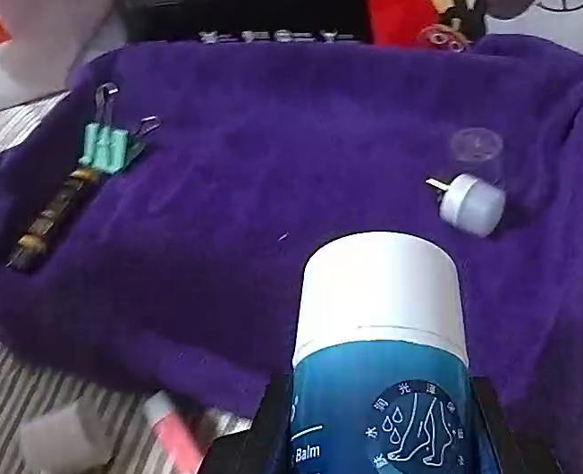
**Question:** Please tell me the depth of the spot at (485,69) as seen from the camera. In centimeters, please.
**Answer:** 27.1cm

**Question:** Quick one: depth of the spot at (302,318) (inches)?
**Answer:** 4.5in

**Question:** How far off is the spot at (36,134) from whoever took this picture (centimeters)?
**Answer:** 33.8cm

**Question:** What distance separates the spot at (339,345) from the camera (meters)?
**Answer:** 0.101m

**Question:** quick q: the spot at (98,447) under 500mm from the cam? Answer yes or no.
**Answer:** yes

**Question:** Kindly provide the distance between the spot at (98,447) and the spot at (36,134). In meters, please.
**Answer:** 0.221m

